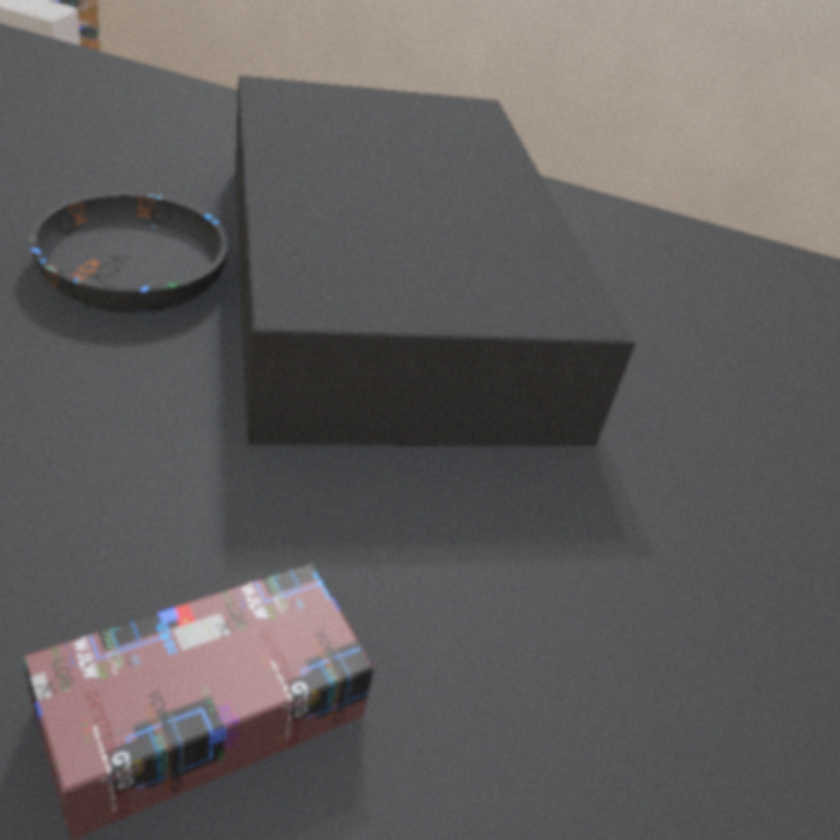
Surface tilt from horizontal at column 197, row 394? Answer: 0°
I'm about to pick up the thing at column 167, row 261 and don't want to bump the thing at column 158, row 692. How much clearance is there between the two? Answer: 7.0 in
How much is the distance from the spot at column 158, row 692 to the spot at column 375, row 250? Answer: 8.2 in
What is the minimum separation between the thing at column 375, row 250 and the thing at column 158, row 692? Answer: 3.3 in
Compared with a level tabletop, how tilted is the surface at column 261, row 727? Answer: 90°
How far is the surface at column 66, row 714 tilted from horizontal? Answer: 0°
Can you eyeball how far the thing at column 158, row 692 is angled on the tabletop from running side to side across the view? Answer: 30°
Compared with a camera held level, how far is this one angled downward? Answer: 40°
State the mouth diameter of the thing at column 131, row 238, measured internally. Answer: 3.4 in
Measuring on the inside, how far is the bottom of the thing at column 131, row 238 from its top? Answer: 0.6 in
